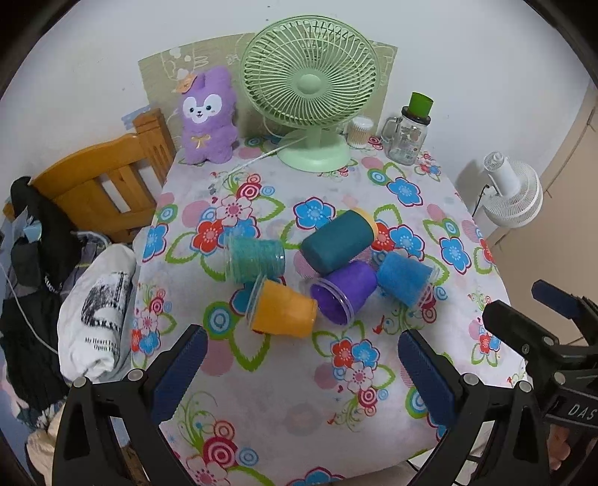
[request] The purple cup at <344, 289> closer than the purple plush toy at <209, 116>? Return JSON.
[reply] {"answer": true}
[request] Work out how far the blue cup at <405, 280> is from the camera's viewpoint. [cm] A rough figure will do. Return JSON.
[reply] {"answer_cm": 29}
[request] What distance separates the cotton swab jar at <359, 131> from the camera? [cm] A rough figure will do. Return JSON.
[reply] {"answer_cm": 49}
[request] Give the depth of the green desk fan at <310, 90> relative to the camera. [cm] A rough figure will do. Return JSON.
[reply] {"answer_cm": 27}
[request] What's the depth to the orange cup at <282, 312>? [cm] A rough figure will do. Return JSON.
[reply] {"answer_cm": 26}
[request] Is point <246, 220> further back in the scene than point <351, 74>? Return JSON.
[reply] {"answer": true}
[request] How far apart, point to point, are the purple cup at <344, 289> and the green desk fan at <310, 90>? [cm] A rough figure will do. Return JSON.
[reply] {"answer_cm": 29}
